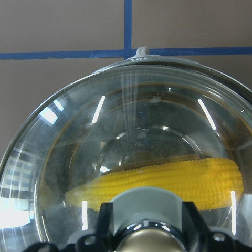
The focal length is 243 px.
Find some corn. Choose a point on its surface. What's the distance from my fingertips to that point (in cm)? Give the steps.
Where the fingertips would meet: at (147, 215), depth: about 16.0 cm
Corn: at (170, 183), depth: about 23.3 cm
Ahead = object depth - fingertip depth = 23.3 - 16.0 = 7.3 cm
Right of the fingertips: about 2.7 cm
Down from the fingertips: about -0.3 cm
Total distance = sqrt(ahead^2 + right^2 + down^2) = sqrt(7.3^2 + 2.7^2 + (-0.3)^2) = 7.8 cm
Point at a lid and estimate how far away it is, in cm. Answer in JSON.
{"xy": [133, 121], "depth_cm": 27.2}
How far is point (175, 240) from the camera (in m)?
0.13
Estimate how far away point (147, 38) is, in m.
0.32
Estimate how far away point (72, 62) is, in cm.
32.9
